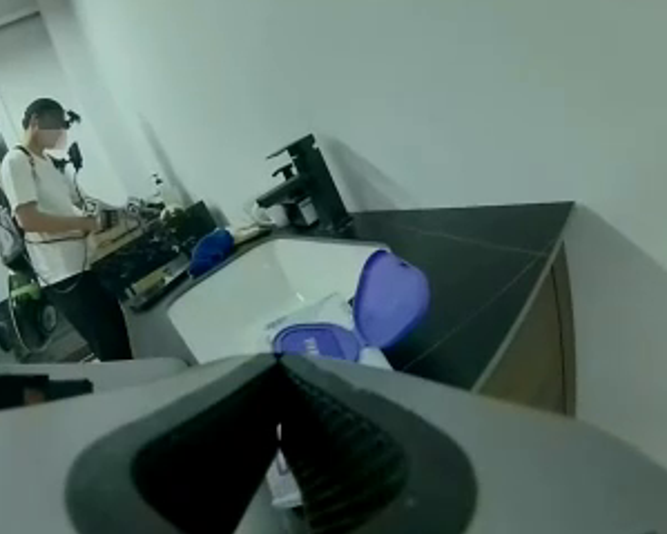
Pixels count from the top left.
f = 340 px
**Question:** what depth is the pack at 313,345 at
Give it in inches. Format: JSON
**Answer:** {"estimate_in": 11.6}

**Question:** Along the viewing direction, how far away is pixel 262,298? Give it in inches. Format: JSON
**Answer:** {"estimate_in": 28.7}

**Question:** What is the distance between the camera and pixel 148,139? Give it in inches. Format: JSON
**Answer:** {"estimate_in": 56.6}

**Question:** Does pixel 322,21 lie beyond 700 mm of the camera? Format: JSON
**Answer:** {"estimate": false}

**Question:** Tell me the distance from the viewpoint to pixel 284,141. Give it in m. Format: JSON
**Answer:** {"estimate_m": 0.683}

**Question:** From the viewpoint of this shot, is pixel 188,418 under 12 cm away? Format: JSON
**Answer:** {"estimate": true}

